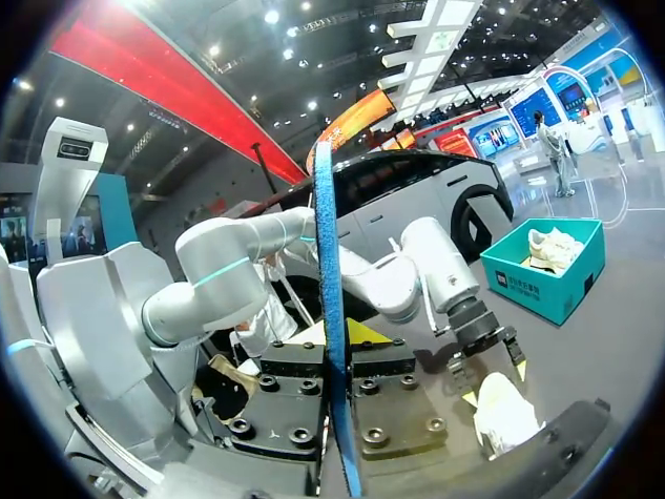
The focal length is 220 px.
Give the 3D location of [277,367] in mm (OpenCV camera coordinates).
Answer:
(-22, 46, 77)

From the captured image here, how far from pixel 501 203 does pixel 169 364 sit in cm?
354.8

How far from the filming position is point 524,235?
24.07 inches

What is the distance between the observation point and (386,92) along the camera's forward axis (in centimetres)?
583.4

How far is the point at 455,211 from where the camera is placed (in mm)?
2441

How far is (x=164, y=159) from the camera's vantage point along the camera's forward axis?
4818mm

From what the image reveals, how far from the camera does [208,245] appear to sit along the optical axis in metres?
0.328

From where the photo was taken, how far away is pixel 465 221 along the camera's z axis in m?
2.372

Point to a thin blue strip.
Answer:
(332, 261)

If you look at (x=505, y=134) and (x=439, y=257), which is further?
(x=505, y=134)

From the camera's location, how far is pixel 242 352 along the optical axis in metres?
2.108

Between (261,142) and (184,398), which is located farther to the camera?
(261,142)

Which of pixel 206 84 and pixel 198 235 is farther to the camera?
pixel 206 84

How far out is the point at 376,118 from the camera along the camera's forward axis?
589.8cm

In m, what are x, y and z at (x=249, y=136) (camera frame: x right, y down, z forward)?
(-2.516, -3.371, 5.735)

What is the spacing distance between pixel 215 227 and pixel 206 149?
7.035 metres

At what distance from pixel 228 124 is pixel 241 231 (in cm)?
625.4

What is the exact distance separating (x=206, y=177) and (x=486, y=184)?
289.45 inches
